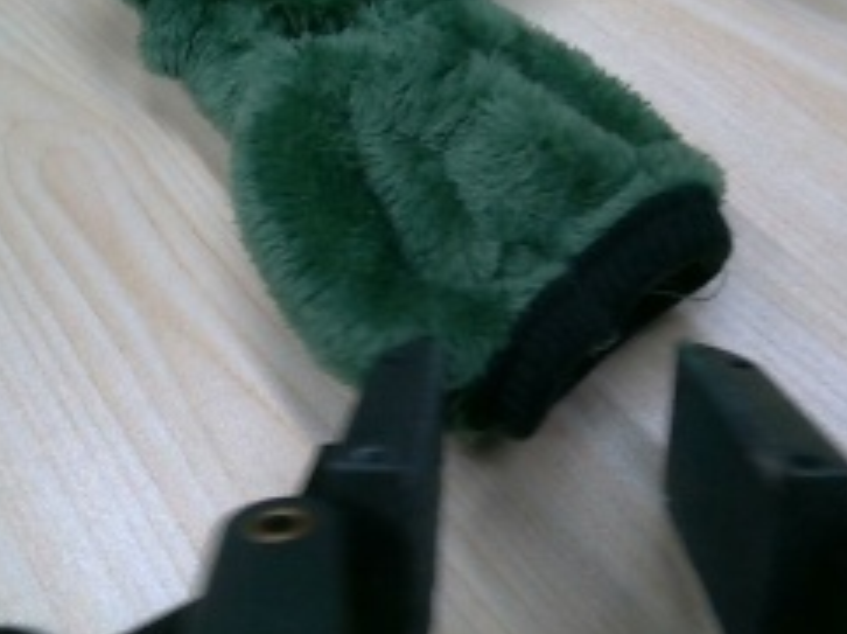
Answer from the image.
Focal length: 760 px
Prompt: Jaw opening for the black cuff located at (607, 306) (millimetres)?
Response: I'd estimate 12mm.

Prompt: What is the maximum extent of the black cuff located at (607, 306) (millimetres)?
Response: 42mm, roughly.

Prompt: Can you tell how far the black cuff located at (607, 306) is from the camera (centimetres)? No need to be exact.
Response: It's roughly 10cm from the lens.

